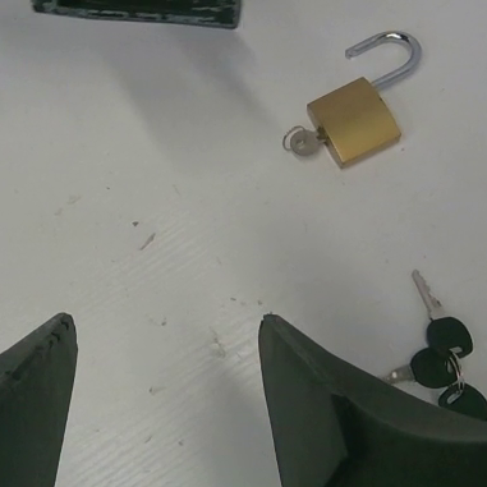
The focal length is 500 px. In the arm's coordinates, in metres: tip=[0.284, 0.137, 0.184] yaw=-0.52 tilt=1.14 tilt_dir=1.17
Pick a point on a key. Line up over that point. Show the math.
Key: pixel (431, 368)
Where the gripper would land: (236, 360)
Error right in the picture ≈ 0.108 m
Error up in the picture ≈ -0.006 m
Picture right, in the arm's axes = (cos(yaw), sin(yaw)) = (cos(-0.52), sin(-0.52)) = (0.868, -0.497)
Picture up, in the arm's axes = (-sin(yaw), cos(yaw)) = (0.497, 0.868)
Move = error right · picture right + error up · picture up = 0.108 · (0.868, -0.497) + (-0.006) · (0.497, 0.868) = (0.091, -0.059) m
New position = tip + move = (0.284, 0.137) + (0.091, -0.059) = (0.375, 0.078) m
Length of the move = √(0.091² + (-0.059)²) = 0.108 m
Lined up before moving (within 0.02 m)? 0.108 ≥ 0.02, so no
